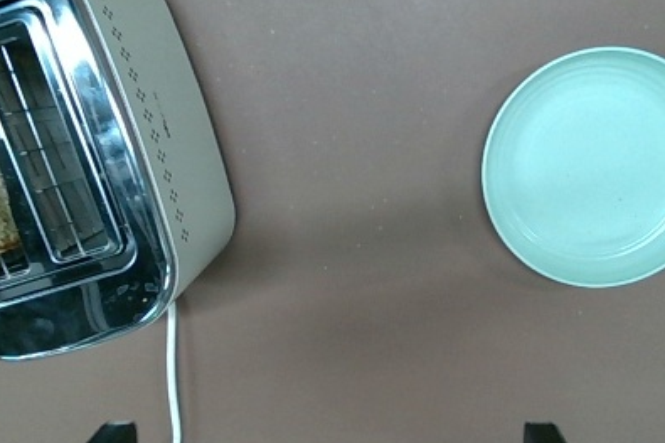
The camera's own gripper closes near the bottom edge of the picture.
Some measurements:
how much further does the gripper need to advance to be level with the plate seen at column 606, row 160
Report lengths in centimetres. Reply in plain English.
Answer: The fingertips would come level with the plate seen at column 606, row 160 after a forward move of 39.2 cm.
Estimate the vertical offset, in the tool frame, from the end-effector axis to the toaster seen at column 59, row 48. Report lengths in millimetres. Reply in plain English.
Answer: The up/down move of the end effector in its own frame that lines it up with the toaster seen at column 59, row 48 is 124 mm up.
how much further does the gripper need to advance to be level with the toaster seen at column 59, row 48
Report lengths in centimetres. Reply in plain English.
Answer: The fingertips would come level with the toaster seen at column 59, row 48 after a forward move of 21.4 cm.
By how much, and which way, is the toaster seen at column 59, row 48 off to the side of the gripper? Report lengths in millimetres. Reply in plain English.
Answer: Measured sideways from the fingers, the position of the toaster seen at column 59, row 48 is 168 mm left.
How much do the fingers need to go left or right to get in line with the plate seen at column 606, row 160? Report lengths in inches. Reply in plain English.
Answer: Lining my fingers up with the plate seen at column 606, row 160 takes a sideways move of 8.1 in right.
